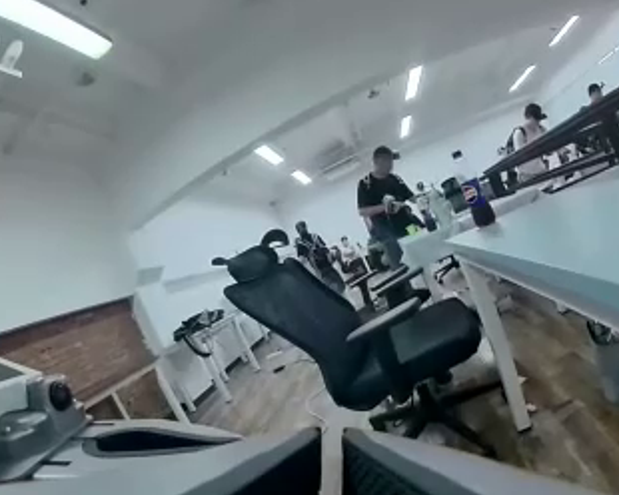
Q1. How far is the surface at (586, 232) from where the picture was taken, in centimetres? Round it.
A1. In camera coordinates, the surface at (586, 232) has a depth of 30 cm.

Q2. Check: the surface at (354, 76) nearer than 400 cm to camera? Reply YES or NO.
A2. YES

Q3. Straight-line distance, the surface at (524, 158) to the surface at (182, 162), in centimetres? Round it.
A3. The estimated distance from the surface at (182, 162) to the surface at (524, 158) is 297 cm.

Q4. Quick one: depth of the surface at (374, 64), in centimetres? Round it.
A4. Relative to the camera, the surface at (374, 64) sits at a depth of 245 cm.

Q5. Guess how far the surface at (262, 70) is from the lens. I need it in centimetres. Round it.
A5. The estimated depth of the surface at (262, 70) from the camera is 267 cm.

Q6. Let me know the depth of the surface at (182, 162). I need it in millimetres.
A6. From where the picture was taken, the surface at (182, 162) is about 2906 mm away.

